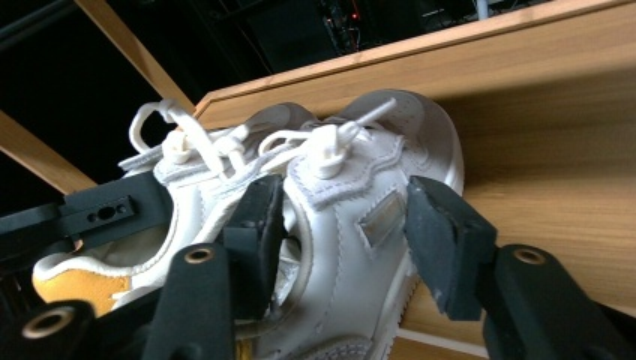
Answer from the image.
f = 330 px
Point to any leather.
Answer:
(359,225)
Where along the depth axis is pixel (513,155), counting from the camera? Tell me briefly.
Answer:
Somewhere near 15.2 cm.
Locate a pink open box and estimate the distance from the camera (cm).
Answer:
I don't see a pink open box.
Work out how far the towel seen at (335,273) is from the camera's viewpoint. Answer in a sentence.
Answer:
This photo doesn't show any towel.
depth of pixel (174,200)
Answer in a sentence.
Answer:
I'd estimate 12.2 cm.
